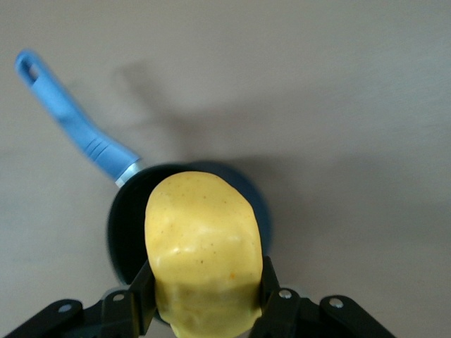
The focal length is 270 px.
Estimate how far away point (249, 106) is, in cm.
30.4
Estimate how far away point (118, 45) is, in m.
0.34
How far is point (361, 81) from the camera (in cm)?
26.8
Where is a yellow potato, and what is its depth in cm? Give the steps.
Pixel: (202, 236)
Edge pixels: (149, 262), (260, 247)
Span in pixels = sqrt((260 - 149)^2 + (262 - 247)^2) = 112 px
Physical span: about 5.4 cm
Distance from the camera = focal length * physical span / span in pixels = 270 * 5.4 / 112 = 13.0 cm
